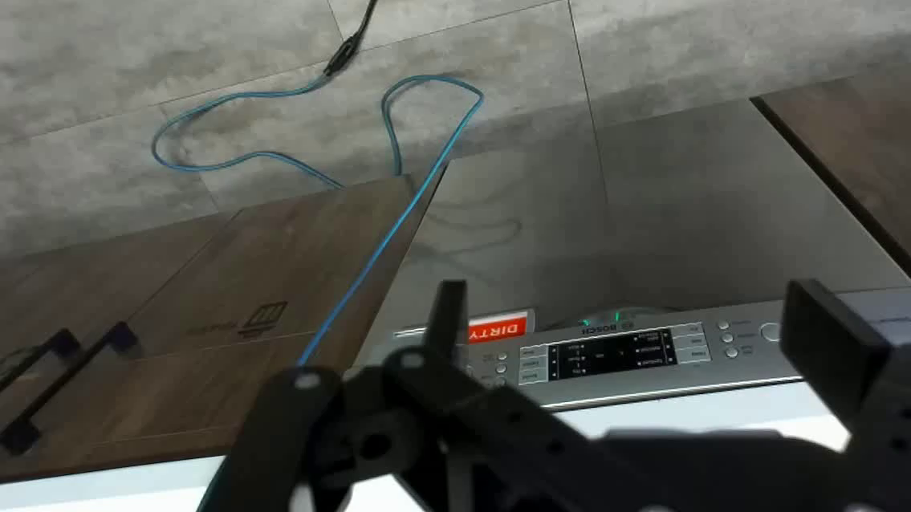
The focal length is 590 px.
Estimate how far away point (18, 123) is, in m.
1.347
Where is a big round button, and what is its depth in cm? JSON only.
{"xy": [765, 332], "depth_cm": 52.9}
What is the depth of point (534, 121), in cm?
120.6
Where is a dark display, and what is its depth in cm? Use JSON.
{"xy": [636, 350], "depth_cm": 55.5}
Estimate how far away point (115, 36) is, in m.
1.222
